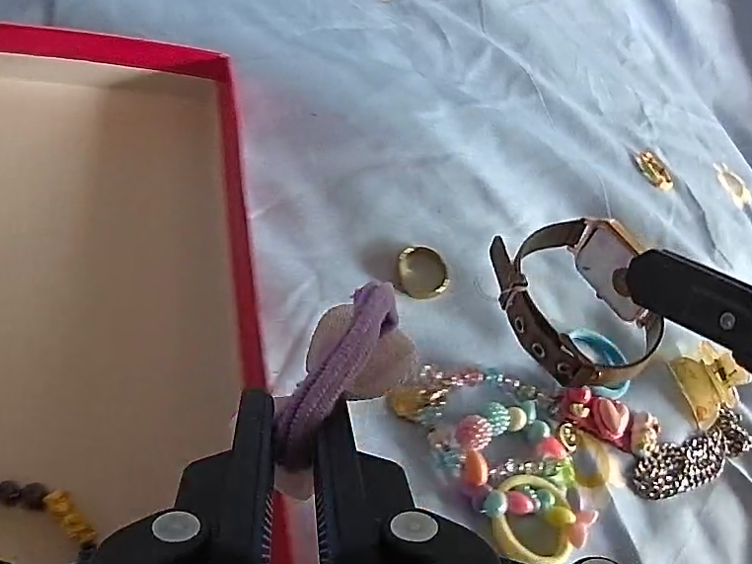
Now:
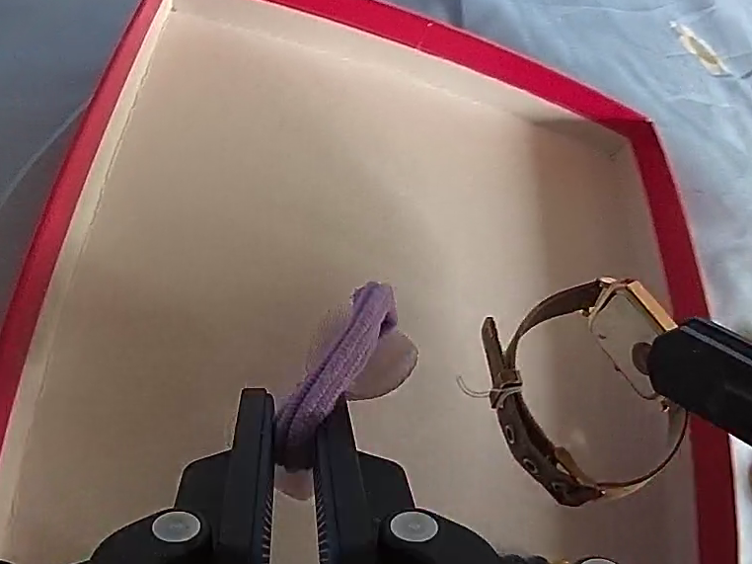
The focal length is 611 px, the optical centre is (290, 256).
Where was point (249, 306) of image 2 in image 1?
out of view
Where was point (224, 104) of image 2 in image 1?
out of view
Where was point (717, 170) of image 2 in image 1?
[346, 90]
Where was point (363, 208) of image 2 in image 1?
out of view
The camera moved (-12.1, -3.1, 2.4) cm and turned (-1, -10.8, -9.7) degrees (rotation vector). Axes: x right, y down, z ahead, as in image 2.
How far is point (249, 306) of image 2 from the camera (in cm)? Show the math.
Same point in image 1: out of view, so can't triangulate
Depth: about 16.4 cm
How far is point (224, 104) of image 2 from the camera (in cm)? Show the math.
Same point in image 1: out of view, so can't triangulate
Depth: about 19.5 cm
